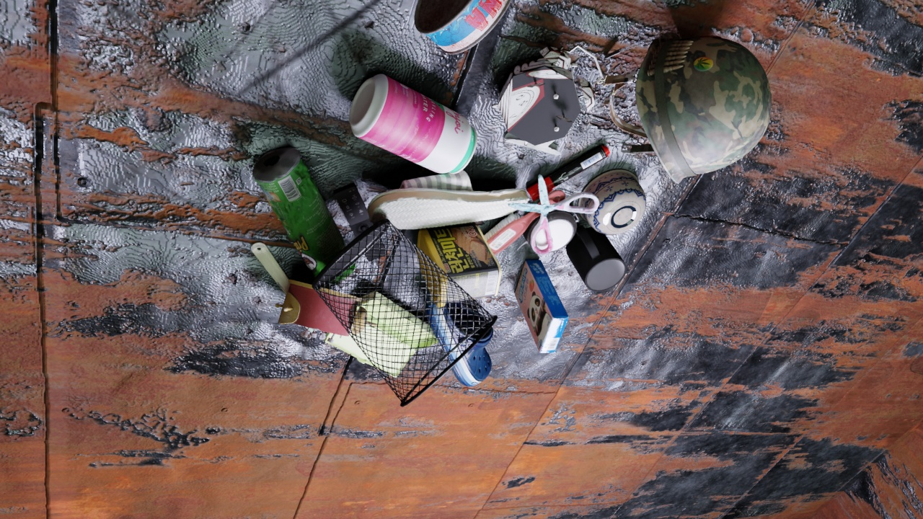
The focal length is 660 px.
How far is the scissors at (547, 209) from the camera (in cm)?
106.6
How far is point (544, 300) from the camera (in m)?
1.16
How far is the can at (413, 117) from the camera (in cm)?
90.7
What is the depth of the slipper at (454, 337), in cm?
121.2
